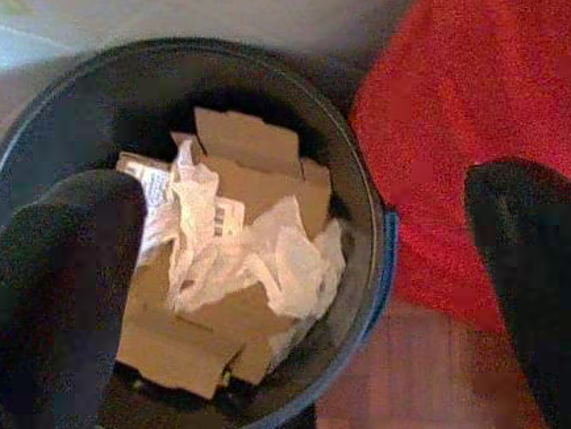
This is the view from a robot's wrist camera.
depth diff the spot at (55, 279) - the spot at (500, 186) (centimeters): -2.1
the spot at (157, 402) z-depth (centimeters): 44.7
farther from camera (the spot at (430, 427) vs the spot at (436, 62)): spot at (430, 427)
